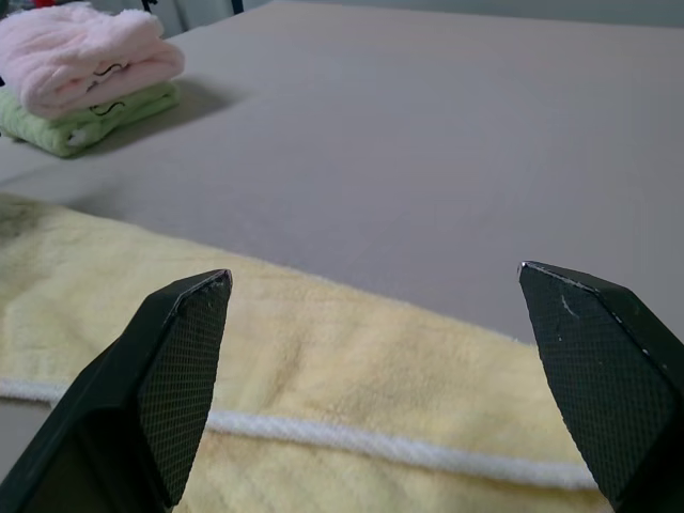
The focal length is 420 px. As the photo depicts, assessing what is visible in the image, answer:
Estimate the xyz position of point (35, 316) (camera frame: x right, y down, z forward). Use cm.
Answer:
(-17.9, 3.7, 24.7)

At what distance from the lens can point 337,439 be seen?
0.17 metres

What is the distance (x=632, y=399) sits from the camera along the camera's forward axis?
0.07m

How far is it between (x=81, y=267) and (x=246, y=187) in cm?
12.9

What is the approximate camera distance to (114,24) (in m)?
0.40

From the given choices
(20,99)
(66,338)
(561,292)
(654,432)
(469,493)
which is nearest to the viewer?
(654,432)

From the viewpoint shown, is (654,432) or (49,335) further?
(49,335)

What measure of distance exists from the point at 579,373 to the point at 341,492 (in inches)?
4.55

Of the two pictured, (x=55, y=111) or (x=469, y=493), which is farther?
(x=55, y=111)

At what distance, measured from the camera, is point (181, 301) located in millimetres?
75

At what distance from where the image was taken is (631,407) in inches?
2.56

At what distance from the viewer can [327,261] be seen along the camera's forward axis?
10.22 inches

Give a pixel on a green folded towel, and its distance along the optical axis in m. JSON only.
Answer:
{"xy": [90, 119], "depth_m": 0.414}

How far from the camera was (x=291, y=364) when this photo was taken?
0.20 m

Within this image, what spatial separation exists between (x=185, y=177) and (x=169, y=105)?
171 mm

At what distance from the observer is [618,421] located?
0.07m

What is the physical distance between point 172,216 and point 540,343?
0.28m

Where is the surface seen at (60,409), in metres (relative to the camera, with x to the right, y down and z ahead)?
(-0.038, 0.022, 0.058)
